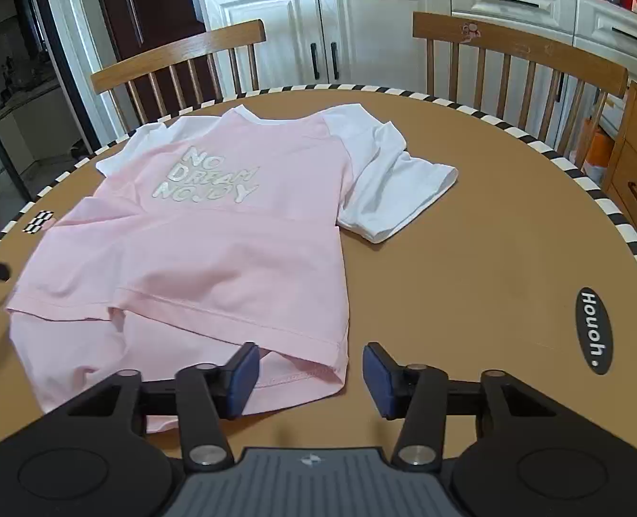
(1) How far away from the viewer does point (x=550, y=325) sit? Answer in centimetres. Reply in plain English.
Solution: 22.8 centimeters, roughly.
(2) Which of these is closer to the viewer: point (x=452, y=151) or point (x=54, y=56)? Reply in plain English.
Solution: Point (x=452, y=151) is nearer the lens.
(3) Estimate the distance from the camera to point (x=445, y=159). Answer in centimetres. Reply in plain English.
Solution: The depth is 38.8 centimeters.
(4) If I'm looking through this camera, how far away is point (x=362, y=61)? Answer in centimetres. Reply in plain English.
Solution: Roughly 101.2 centimeters.
(5) Estimate depth: point (x=376, y=308). Answer in centimetres. Reply in plain English.
Solution: Point (x=376, y=308) sits about 26.0 centimeters away.
